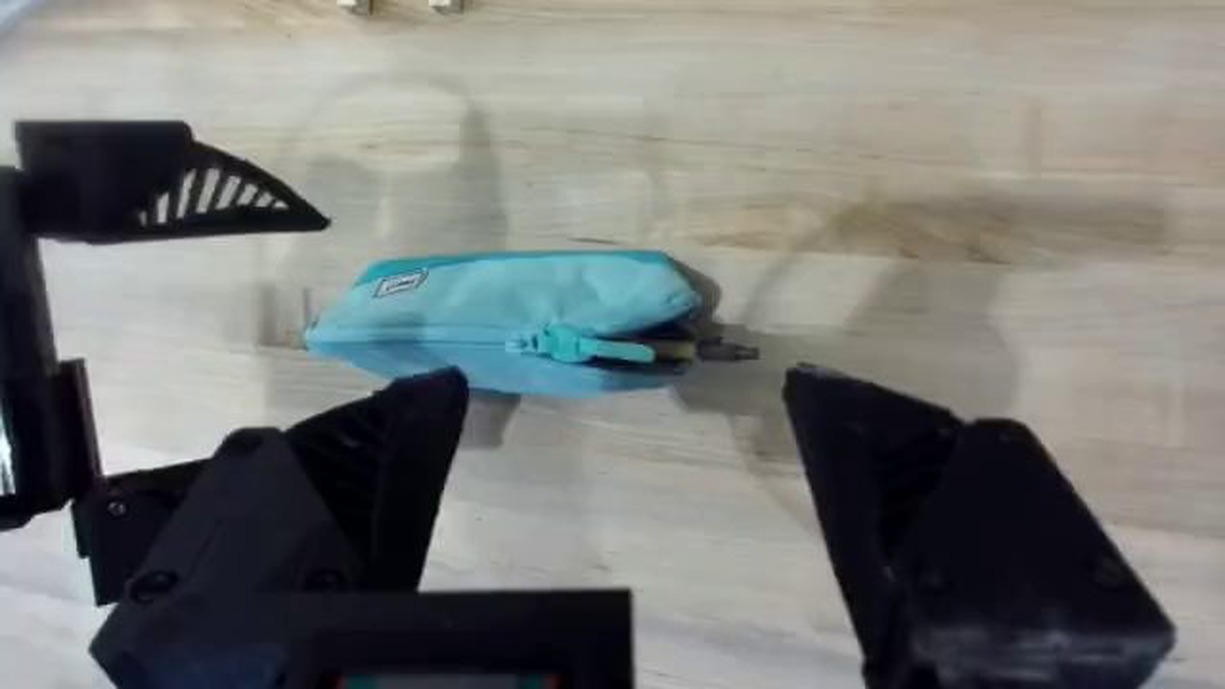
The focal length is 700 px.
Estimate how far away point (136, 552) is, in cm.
26.2
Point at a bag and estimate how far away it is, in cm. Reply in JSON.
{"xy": [550, 322], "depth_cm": 36.3}
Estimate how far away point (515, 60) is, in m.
0.451
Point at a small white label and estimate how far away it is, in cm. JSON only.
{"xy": [397, 284], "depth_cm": 42.4}
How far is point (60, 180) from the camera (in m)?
0.241
